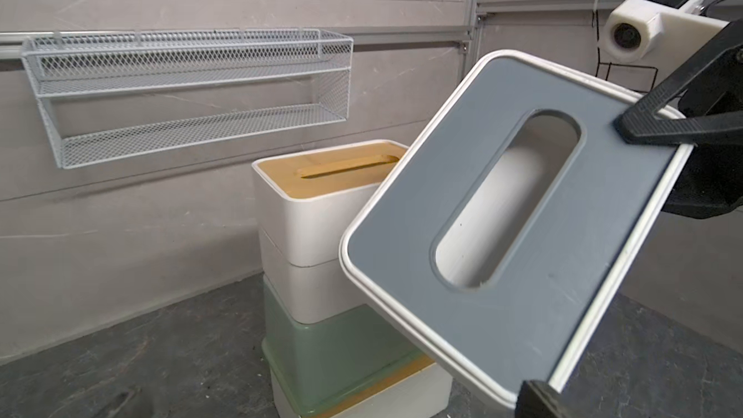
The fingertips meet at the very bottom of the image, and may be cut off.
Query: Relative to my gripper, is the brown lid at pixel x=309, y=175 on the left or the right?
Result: left
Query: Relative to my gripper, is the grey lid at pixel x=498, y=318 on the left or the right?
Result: right
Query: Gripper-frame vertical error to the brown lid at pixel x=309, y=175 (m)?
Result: 0.049 down
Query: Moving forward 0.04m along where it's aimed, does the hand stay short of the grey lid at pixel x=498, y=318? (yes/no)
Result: yes
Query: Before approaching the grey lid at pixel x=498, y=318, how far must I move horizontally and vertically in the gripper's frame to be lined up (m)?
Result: 0.074 right / 0.035 down
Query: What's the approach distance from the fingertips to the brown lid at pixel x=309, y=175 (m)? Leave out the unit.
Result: 0.257
